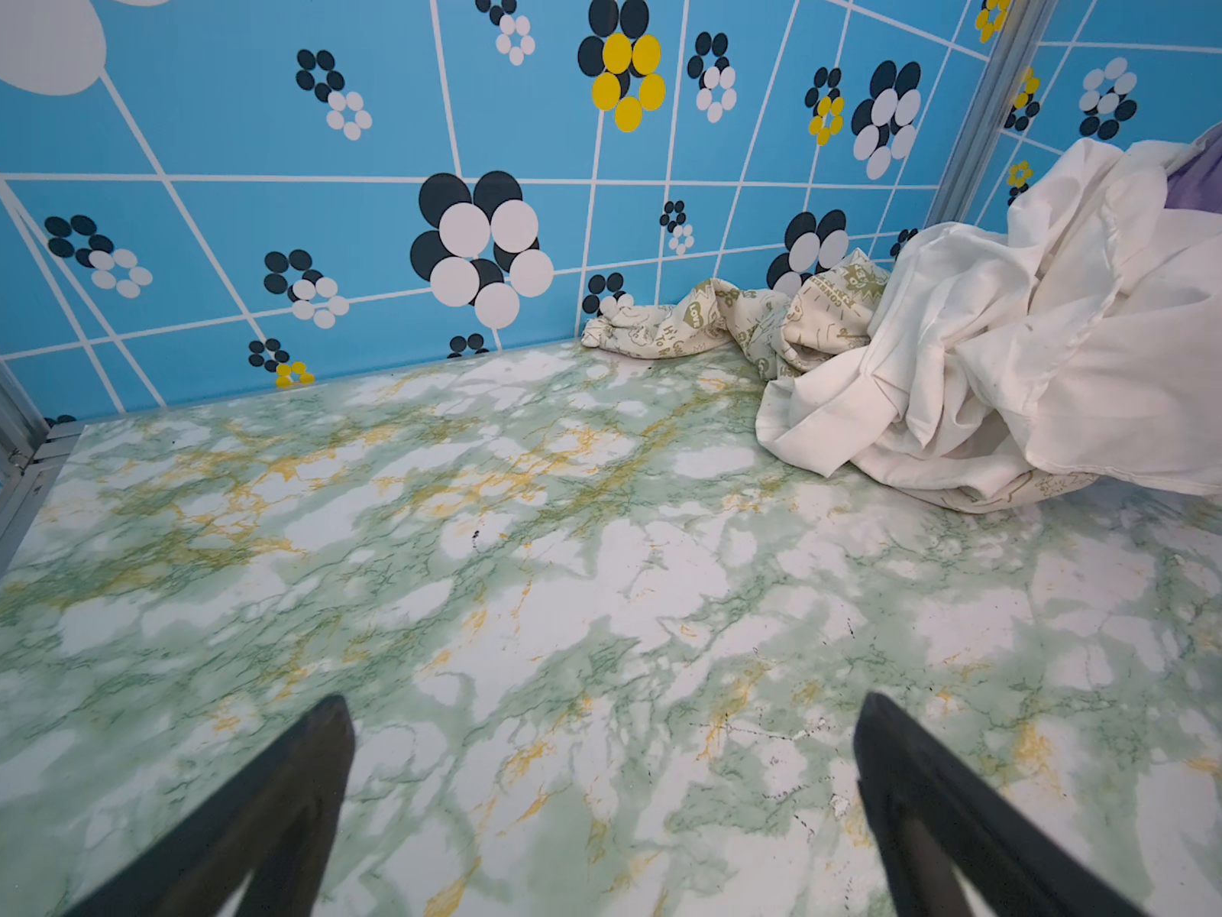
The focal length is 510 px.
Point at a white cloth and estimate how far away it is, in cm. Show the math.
Location: (1070, 351)
Edge pixels: (1014, 203), (1033, 500)
Size in pixels = √((1033 - 1014)² + (500 - 203)²) = 298 px
Physical size ≈ 22.1 cm
Depth = focal length · physical size / size in pixels = 510 · 22.1 / 298 = 37.8 cm
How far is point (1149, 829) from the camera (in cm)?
27.9
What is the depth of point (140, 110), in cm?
42.3
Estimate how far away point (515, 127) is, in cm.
54.1
